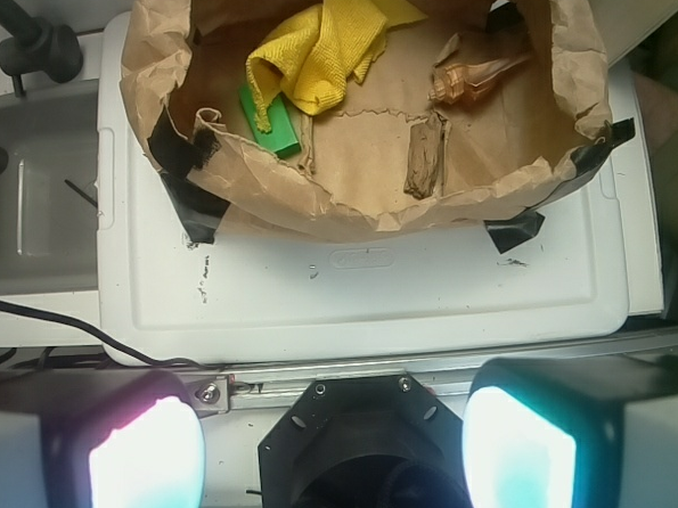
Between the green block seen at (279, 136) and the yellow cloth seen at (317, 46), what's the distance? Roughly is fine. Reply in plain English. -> About 7 centimetres, straight-line.
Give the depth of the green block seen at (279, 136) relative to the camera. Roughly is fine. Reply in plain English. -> It's roughly 27 centimetres from the lens.
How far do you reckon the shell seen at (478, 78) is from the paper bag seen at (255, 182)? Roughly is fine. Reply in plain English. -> About 20 centimetres apart.
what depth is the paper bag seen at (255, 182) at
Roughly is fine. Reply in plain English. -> The depth is 17 centimetres.
